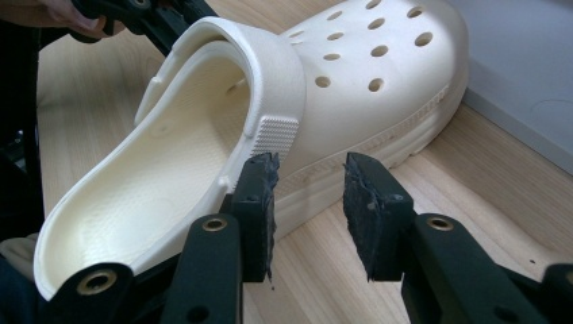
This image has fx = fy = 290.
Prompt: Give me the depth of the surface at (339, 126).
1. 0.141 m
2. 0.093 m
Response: 1. 0.141 m

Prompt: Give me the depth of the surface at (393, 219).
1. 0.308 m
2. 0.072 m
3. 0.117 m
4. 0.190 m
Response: 2. 0.072 m

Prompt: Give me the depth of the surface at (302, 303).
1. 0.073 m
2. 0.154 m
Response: 2. 0.154 m

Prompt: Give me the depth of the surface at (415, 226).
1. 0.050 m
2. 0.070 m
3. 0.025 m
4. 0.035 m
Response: 2. 0.070 m

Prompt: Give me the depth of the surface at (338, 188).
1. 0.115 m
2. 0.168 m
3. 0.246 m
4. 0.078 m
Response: 2. 0.168 m

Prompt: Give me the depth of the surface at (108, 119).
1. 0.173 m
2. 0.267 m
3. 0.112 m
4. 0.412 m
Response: 2. 0.267 m

